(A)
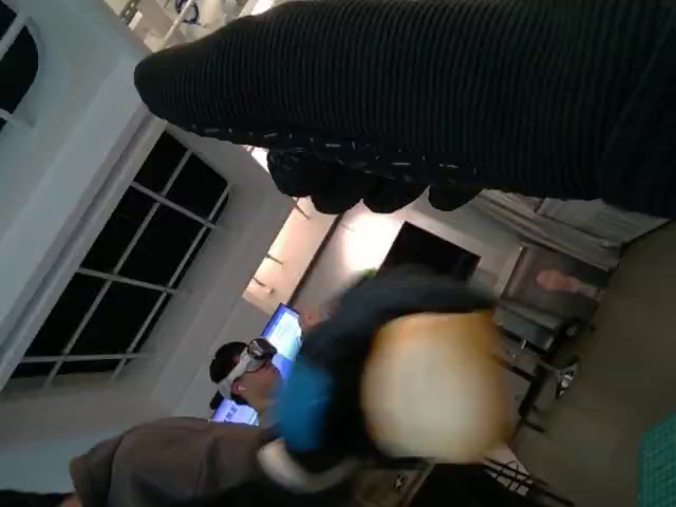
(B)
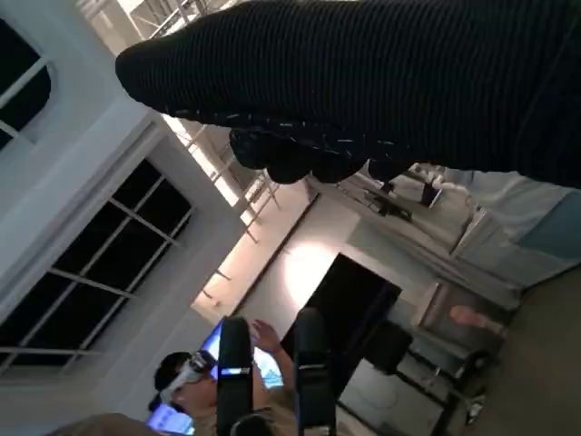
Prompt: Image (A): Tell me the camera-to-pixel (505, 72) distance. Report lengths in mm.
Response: 57 millimeters

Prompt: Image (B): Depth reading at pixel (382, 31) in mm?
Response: 60 millimeters

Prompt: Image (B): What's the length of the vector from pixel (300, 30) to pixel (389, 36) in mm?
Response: 16 millimeters

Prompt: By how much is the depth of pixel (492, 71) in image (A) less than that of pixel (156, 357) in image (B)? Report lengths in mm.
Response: 1551 millimeters

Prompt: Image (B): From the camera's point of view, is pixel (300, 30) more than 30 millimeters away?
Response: yep

